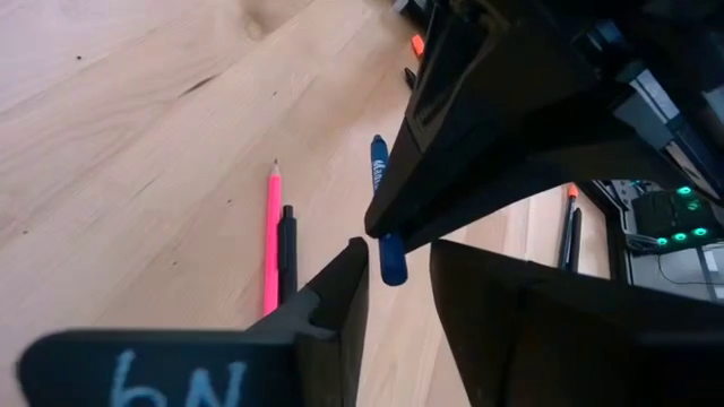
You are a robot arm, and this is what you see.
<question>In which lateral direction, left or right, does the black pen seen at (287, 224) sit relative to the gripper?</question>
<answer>Left.</answer>
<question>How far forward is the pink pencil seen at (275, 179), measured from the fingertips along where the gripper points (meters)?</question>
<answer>0.133 meters.</answer>
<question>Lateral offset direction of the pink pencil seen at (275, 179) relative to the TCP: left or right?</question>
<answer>Left.</answer>
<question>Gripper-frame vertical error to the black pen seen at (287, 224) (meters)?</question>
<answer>0.037 meters down.</answer>
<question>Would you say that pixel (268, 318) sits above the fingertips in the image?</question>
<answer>No.</answer>
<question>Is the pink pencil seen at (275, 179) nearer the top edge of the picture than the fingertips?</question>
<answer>Yes.</answer>
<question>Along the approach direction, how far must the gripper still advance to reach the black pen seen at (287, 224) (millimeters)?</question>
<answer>112 millimeters.</answer>
